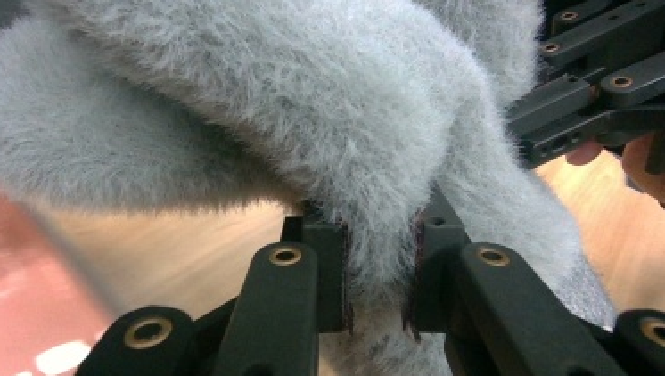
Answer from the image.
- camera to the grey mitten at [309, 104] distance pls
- 2.8 inches
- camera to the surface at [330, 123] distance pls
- 2.9 inches
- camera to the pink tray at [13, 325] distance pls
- 9.2 inches
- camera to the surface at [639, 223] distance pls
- 16.0 inches
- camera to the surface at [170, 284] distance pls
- 10.6 inches
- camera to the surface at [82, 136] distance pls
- 3.0 inches
